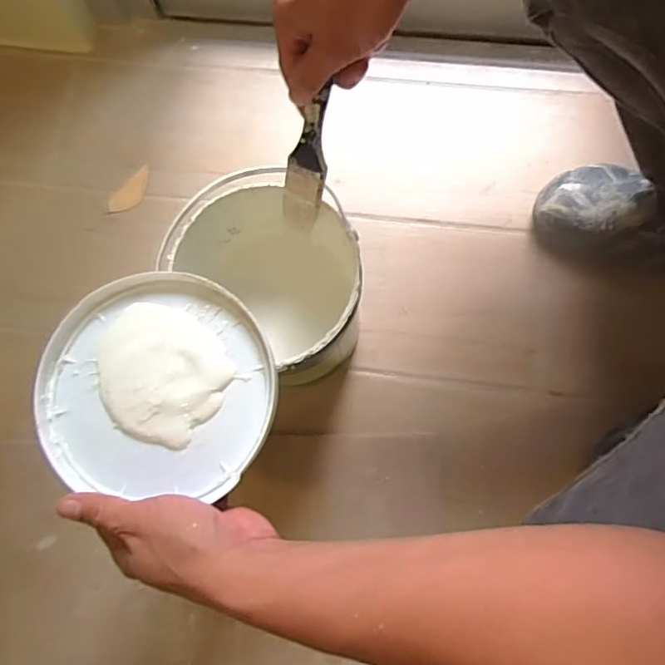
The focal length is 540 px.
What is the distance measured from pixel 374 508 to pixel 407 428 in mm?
99

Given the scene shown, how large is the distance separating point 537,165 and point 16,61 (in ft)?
2.408

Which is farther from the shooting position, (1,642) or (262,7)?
(262,7)

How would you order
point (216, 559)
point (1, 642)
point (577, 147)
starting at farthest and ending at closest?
point (577, 147)
point (1, 642)
point (216, 559)

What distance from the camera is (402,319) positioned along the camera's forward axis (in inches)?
26.40

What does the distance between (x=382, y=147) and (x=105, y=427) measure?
51.0 cm

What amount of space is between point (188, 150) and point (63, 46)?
239mm

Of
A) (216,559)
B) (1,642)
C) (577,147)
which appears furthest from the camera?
(577,147)

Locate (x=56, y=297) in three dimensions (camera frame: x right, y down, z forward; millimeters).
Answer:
(-354, -45, 685)

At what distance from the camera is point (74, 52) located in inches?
29.63

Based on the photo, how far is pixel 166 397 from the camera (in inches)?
15.25

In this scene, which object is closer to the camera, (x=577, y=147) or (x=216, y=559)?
(x=216, y=559)

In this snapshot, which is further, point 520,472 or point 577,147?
point 577,147

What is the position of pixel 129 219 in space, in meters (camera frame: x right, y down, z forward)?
(-0.268, -0.148, 0.705)

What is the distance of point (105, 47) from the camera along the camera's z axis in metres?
0.751

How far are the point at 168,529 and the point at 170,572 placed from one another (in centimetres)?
2.5

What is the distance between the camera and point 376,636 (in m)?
0.280

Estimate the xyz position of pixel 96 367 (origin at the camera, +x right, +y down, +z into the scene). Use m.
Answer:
(-0.176, 0.026, 0.400)

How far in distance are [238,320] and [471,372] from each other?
35.0 centimetres

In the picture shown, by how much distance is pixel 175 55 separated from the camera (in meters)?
0.747

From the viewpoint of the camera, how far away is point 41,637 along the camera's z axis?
600mm

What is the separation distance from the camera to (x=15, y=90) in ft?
2.458

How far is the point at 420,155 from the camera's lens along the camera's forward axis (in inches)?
28.09
